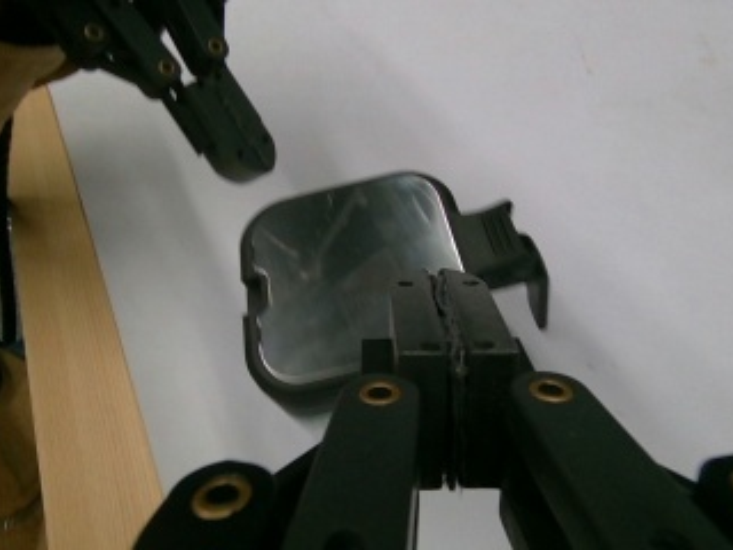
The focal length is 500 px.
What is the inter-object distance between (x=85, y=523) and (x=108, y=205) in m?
0.18

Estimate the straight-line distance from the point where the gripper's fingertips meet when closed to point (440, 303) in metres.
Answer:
0.01

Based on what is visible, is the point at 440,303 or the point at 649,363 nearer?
the point at 440,303

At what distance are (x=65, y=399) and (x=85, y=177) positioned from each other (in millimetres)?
149

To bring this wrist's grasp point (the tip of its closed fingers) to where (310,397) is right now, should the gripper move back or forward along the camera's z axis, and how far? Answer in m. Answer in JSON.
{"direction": "forward", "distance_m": 0.029}

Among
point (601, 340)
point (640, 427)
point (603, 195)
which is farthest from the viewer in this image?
point (603, 195)

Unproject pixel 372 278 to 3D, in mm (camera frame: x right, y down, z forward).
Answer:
(2, 1, 156)

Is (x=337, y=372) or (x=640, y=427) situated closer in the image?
(x=337, y=372)

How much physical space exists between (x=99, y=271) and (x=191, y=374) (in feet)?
0.31

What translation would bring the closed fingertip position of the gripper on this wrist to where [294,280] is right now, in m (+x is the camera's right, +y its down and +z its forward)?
(-0.037, -0.005, 0.048)

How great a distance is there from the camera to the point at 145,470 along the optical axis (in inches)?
8.96

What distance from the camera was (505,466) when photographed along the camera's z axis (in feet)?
0.25

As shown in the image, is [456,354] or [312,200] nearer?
[456,354]

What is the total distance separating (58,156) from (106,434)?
204 mm

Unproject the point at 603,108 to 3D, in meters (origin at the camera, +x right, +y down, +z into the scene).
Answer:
(0.142, -0.099, 0.289)

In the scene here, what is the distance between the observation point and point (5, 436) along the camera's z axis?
29.0cm

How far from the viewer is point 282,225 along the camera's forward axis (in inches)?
6.80

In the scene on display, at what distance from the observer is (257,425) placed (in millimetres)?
227

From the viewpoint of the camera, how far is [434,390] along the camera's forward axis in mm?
78

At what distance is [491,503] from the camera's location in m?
0.20

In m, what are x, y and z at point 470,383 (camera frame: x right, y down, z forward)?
(0.016, 0.017, 0.076)

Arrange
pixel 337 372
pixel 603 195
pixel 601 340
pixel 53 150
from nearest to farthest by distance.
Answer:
pixel 337 372 < pixel 601 340 < pixel 603 195 < pixel 53 150

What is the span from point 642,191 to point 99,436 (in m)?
0.30

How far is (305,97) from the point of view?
1.101ft

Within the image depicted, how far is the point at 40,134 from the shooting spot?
35.9cm

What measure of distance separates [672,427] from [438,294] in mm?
152

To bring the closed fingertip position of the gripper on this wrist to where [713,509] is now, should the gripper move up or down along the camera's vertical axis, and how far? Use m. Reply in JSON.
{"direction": "down", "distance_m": 0.019}
